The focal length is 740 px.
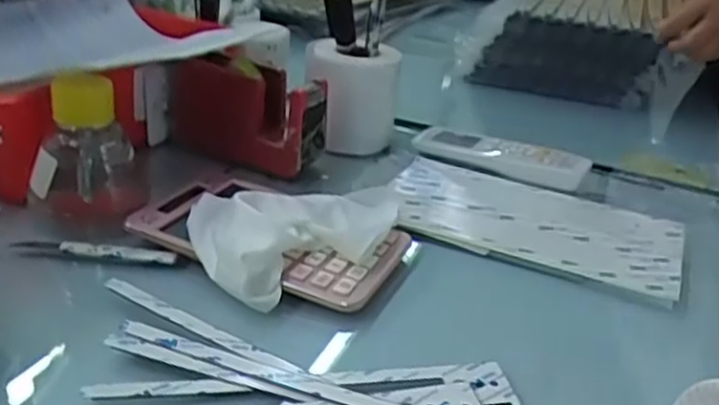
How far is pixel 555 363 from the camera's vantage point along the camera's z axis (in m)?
0.86

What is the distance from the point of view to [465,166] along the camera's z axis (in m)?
0.67

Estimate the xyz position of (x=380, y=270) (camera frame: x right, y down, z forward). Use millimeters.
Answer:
(13, 45, 479)

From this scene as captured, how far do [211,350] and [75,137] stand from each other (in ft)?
0.66

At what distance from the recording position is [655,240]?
1.879 feet

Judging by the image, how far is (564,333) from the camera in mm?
838

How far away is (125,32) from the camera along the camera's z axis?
74.2 cm

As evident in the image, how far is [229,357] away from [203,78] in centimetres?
31.4

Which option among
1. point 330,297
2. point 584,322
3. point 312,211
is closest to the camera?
point 330,297

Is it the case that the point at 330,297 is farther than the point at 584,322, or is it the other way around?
the point at 584,322

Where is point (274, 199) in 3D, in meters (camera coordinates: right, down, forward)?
(-0.061, -0.002, 0.526)

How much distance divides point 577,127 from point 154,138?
568 mm

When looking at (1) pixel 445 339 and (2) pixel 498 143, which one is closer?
(2) pixel 498 143

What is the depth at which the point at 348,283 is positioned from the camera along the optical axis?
1.530 feet

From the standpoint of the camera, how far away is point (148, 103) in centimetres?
64.4

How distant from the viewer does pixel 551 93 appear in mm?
919

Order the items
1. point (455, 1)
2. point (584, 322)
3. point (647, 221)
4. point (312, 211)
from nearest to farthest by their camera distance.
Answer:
point (312, 211)
point (647, 221)
point (584, 322)
point (455, 1)

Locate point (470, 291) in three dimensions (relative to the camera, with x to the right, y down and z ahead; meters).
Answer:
(0.120, 0.096, 0.789)

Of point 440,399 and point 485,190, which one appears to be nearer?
point 440,399

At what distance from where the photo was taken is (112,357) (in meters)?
0.40

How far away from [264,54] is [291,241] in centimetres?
33.2

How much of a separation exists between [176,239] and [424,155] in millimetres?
272

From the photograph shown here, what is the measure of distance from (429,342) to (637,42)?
419 millimetres
